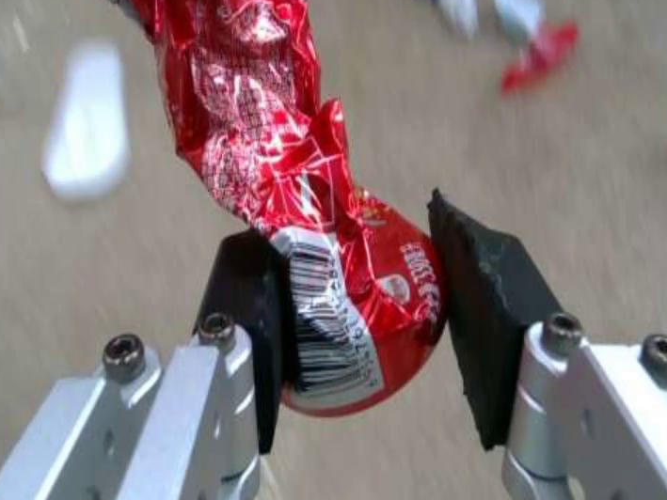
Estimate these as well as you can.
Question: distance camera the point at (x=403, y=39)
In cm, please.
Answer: 82.2 centimeters

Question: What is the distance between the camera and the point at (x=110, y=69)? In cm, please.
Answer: 71.2 centimeters

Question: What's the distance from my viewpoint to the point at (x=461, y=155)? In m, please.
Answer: 0.682 meters

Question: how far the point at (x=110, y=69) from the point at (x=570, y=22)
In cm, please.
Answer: 84.5 centimeters

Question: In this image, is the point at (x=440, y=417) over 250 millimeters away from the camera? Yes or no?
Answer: yes

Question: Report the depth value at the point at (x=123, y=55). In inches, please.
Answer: 29.2 inches

